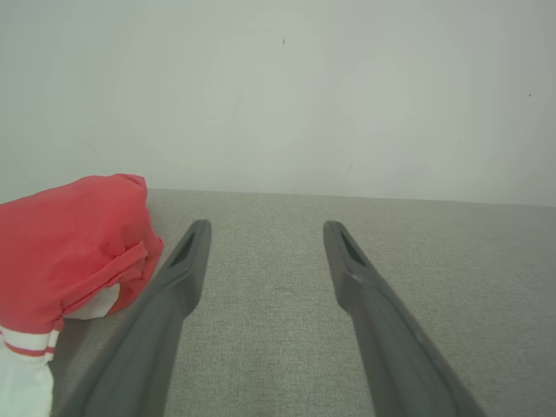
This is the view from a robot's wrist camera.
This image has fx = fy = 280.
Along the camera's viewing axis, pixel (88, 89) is 53.1 centimetres out.
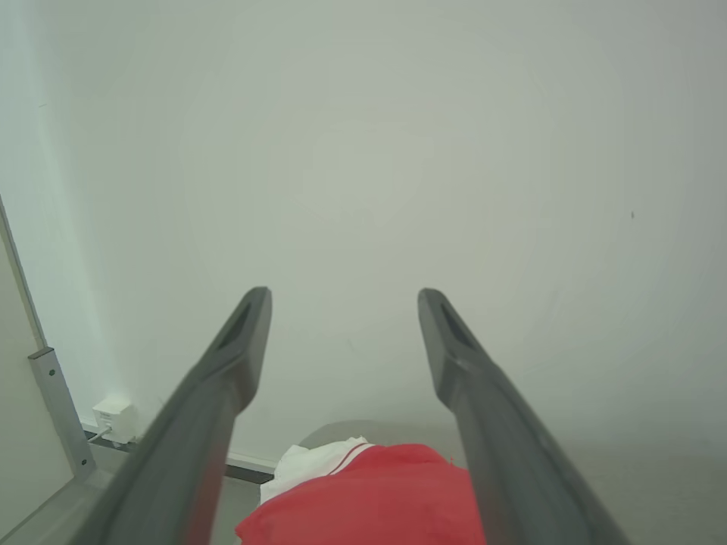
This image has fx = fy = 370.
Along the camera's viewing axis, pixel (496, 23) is 47.0 centimetres out.
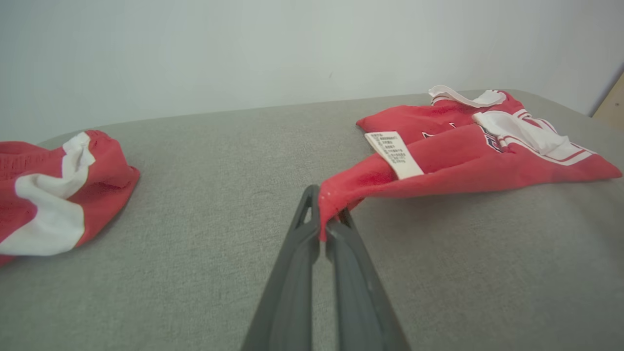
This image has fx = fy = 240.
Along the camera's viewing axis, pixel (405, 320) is 15.8 centimetres out.
